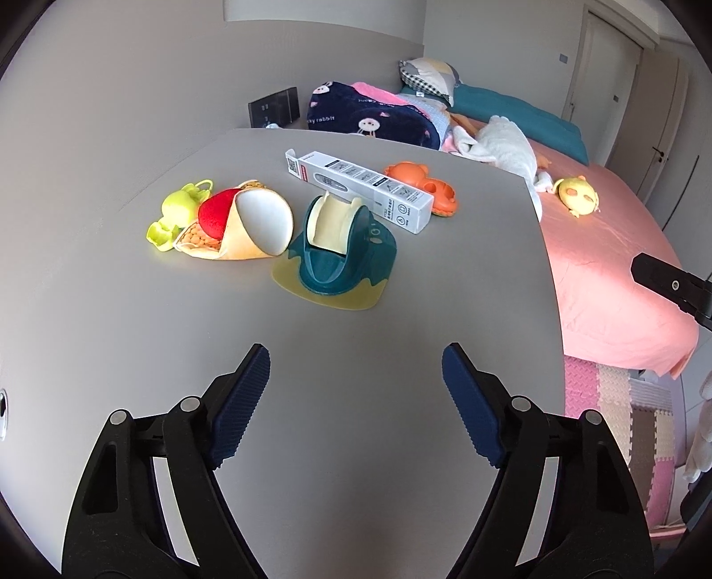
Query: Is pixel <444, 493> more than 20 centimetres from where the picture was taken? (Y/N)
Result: N
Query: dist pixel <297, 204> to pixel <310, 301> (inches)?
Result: around 4.5 inches
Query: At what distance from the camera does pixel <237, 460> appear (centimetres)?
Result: around 10.9 centimetres
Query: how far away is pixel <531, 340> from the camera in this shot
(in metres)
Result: around 0.160 metres
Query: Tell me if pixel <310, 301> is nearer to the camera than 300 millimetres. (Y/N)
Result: Y
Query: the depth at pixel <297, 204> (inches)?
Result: around 9.7 inches
